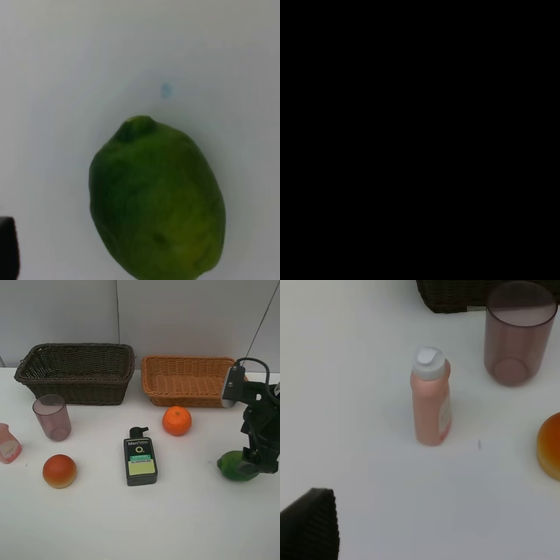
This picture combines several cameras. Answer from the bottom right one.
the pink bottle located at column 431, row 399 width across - 3.3 cm
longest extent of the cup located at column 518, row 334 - 11.3 cm
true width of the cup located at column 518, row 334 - 6.4 cm
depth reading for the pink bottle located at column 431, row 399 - 35.2 cm
